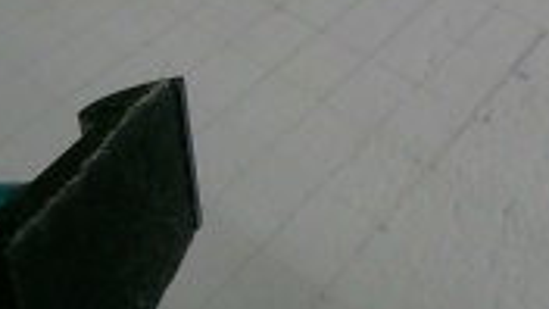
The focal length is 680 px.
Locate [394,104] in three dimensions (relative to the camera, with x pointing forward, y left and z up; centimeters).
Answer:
(20.1, -3.6, 1.5)

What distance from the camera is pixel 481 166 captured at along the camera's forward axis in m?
0.184

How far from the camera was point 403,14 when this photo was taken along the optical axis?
0.226 metres

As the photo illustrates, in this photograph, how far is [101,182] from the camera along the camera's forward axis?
81mm

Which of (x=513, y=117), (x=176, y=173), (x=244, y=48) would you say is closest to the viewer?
(x=176, y=173)

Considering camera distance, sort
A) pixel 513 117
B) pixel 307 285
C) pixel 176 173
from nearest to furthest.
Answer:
pixel 176 173
pixel 307 285
pixel 513 117

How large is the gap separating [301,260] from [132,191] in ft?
0.300

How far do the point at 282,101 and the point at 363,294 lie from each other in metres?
0.066

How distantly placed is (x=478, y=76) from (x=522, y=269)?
6.7cm

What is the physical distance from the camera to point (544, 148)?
0.612 feet

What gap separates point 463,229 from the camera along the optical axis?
17.4 centimetres

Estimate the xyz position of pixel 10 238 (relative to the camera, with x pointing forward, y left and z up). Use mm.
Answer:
(67, 23, -7)

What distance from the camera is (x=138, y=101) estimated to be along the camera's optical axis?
0.299 ft

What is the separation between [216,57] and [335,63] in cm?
3.7

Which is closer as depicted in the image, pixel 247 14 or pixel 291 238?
pixel 291 238

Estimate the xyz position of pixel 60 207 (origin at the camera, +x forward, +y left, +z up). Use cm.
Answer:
(7.3, 2.0, -0.5)

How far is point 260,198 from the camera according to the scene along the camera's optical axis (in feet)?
0.609

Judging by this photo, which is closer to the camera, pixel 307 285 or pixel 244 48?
pixel 307 285

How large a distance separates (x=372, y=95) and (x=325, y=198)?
0.129ft

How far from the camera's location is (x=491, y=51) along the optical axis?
0.212 m

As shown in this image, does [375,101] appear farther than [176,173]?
Yes

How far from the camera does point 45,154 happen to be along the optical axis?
7.89 inches
